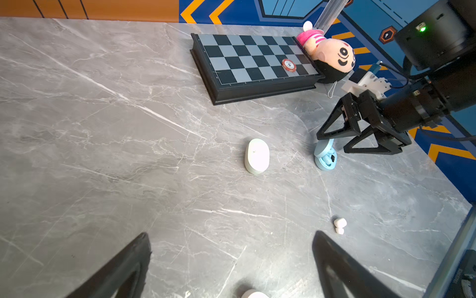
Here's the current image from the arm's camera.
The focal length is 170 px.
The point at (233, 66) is 3.8 centimeters above the table.
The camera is 26.1 centimeters above the table.
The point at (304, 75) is 3.8 centimeters above the table.
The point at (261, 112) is 0.0 centimeters above the table.
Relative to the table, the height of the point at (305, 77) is 3.7 centimeters.
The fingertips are 15.8 centimeters off the table.
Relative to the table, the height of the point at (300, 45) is 3.9 centimeters.
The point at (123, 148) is 0.0 centimeters above the table.
